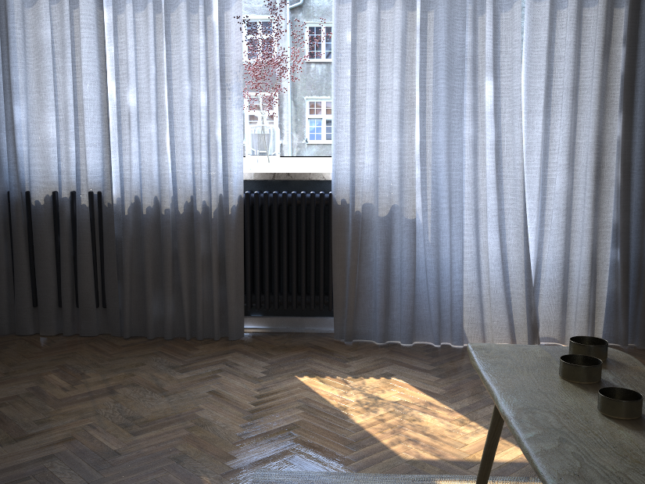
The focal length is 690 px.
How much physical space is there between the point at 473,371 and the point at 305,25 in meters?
1.97

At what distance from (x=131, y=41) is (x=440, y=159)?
1581mm

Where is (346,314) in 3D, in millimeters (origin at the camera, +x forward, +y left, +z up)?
(3418, -119, -359)

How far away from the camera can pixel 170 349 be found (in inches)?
130

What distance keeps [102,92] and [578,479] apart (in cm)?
302

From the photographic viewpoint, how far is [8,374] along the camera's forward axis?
2.91 m

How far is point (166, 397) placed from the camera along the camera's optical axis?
2.66m

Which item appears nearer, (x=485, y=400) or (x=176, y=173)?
(x=485, y=400)

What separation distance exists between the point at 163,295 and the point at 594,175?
2.17 metres

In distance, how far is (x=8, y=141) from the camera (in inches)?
134

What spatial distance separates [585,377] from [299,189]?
2474 mm

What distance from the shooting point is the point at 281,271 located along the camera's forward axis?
11.9ft

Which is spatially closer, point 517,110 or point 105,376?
point 105,376

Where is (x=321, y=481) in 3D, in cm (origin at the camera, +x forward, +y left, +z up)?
(199, 0, -69)

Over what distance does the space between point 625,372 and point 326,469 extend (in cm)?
106

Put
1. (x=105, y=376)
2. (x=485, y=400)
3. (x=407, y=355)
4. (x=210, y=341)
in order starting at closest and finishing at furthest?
(x=485, y=400) → (x=105, y=376) → (x=407, y=355) → (x=210, y=341)

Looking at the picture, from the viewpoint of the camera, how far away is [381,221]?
3.34 m

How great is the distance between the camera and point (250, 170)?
3.56 meters

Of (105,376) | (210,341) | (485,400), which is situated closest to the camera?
(485,400)

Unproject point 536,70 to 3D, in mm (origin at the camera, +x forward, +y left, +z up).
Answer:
(3265, -994, 794)

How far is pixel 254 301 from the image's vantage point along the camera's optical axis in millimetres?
3529

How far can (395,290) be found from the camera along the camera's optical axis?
3430mm

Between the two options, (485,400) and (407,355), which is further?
(407,355)
